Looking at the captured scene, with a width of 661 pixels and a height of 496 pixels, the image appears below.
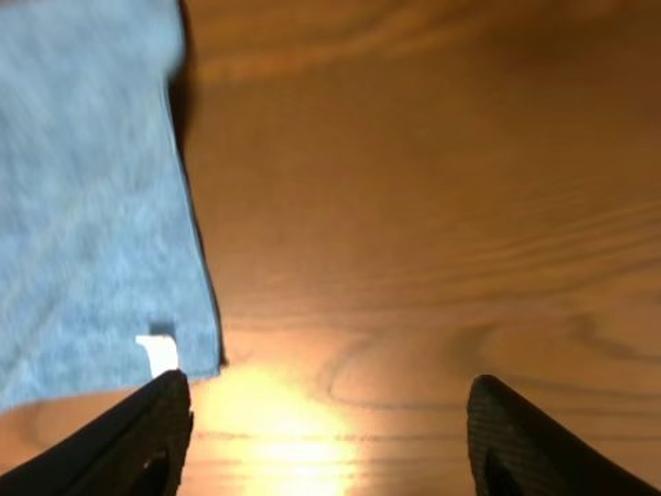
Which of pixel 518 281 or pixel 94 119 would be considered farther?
pixel 94 119

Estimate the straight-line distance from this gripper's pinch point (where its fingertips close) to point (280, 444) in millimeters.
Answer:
244

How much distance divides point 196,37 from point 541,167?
240 mm

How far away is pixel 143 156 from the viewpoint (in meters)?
0.306

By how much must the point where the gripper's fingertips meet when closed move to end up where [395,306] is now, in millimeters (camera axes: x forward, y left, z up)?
(200, -44, -4)

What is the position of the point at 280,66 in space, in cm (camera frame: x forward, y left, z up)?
(29.1, 3.3, 11.8)

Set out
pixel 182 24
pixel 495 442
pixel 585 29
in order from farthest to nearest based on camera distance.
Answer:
pixel 182 24 → pixel 585 29 → pixel 495 442

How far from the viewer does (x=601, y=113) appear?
0.269m

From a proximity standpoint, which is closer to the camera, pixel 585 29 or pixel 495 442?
pixel 495 442

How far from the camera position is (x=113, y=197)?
312mm

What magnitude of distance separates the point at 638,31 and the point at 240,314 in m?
0.304

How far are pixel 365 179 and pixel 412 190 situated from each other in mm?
31

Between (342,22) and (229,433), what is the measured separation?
0.290 m

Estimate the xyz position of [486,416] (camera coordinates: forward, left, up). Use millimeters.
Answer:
(86, -30, -33)

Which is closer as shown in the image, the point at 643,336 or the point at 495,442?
the point at 495,442

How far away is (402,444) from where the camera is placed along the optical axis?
0.302 m

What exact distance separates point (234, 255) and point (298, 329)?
0.219 ft

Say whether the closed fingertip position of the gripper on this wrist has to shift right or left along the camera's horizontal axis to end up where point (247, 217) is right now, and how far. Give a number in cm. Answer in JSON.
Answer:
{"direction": "left", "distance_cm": 5.5}

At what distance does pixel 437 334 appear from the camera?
0.962 feet

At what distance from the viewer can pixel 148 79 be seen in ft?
0.990

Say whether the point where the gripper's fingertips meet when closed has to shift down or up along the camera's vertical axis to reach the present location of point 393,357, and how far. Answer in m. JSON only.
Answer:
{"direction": "down", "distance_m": 0.038}

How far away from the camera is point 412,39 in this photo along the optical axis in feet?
0.917

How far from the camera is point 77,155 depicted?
31.2 cm

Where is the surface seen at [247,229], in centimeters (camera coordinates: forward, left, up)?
(30.3, 5.7, 1.3)

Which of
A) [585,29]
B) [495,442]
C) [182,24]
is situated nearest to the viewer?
[495,442]

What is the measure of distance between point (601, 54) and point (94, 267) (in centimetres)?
36.1

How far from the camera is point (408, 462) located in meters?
0.303
